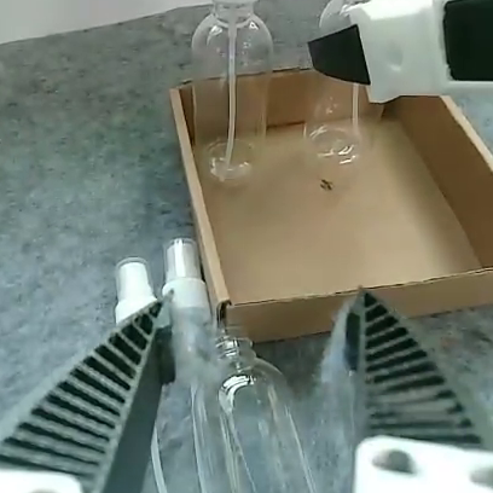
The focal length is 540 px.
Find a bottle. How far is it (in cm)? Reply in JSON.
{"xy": [231, 40], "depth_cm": 25.7}
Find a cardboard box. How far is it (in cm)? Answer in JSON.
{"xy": [431, 230], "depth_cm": 30.0}
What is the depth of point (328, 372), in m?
0.250
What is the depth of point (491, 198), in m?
0.274
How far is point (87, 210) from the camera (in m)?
0.313
